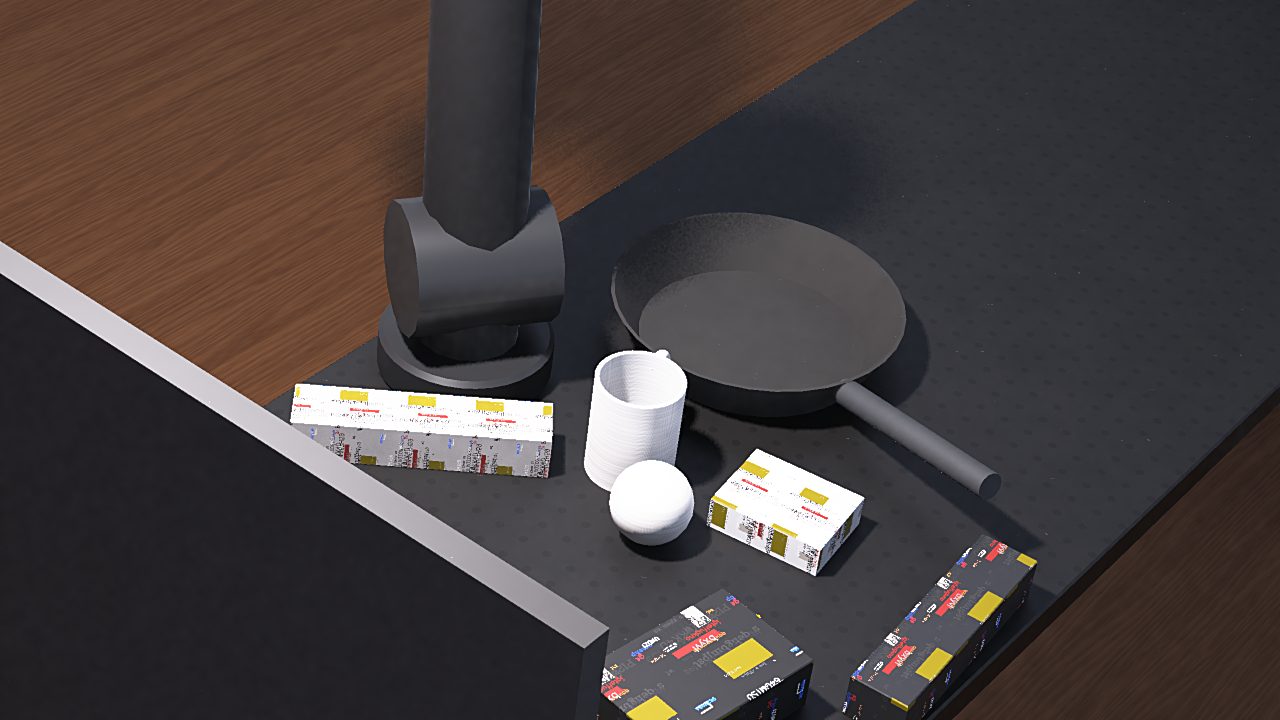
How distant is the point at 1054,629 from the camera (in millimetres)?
3179

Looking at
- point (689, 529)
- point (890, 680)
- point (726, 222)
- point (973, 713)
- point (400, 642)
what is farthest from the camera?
point (973, 713)

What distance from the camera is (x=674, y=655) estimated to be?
1.791 meters

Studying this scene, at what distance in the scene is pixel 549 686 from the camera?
131.9 cm

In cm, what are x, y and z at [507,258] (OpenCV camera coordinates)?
(-10.0, -7.6, 198.2)

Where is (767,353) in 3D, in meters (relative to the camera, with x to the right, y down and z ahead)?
(0.103, -0.005, 2.136)

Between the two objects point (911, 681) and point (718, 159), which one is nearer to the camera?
point (911, 681)

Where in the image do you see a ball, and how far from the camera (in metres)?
[651, 502], 1.903 metres

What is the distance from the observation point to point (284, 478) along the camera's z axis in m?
1.385

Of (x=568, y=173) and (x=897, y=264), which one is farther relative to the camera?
(x=568, y=173)

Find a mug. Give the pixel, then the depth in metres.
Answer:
(633, 414), 1.937 metres

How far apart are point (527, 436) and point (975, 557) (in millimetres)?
343

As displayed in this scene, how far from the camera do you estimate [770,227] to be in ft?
7.277

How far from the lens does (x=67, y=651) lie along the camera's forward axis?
1613 mm

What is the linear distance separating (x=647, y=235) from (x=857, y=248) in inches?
6.93

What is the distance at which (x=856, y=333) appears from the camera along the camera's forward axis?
2.171 metres

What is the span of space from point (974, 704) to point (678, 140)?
3.889 feet

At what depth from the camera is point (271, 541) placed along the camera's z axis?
4.656 feet

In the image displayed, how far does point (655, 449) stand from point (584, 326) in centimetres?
21.3
